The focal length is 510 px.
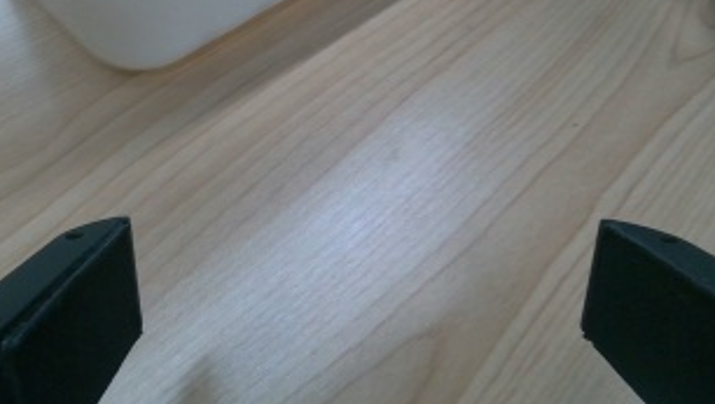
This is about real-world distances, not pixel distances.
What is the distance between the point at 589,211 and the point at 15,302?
14.6cm

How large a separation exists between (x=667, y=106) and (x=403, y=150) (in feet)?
0.309

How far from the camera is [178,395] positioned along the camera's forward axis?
0.117m

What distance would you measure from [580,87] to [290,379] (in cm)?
13.9

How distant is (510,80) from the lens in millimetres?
183

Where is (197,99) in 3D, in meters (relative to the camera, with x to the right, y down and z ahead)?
(-0.054, -0.035, 0.168)

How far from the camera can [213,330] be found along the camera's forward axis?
0.414ft

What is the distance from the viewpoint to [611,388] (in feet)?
0.415

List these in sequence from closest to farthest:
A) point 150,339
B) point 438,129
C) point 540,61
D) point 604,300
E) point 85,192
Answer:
point 604,300 < point 150,339 < point 85,192 < point 438,129 < point 540,61

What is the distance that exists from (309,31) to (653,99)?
12.3 centimetres

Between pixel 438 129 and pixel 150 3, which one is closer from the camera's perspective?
pixel 150 3

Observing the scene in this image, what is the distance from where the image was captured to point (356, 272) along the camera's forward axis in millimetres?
138

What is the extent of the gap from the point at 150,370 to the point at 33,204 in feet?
0.211

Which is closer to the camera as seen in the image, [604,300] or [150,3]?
[604,300]

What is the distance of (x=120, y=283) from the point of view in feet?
0.275

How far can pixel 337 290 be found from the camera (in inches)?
5.30

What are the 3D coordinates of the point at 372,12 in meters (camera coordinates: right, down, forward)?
(0.005, -0.073, 0.198)

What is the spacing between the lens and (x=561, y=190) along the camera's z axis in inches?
6.23

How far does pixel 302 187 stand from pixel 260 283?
0.033 m

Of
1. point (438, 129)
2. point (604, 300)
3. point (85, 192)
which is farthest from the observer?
point (438, 129)

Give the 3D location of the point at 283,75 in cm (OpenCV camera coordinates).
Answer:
(-2.6, -4.4, 17.6)

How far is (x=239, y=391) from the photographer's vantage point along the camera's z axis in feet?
0.389

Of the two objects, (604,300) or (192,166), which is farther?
(192,166)
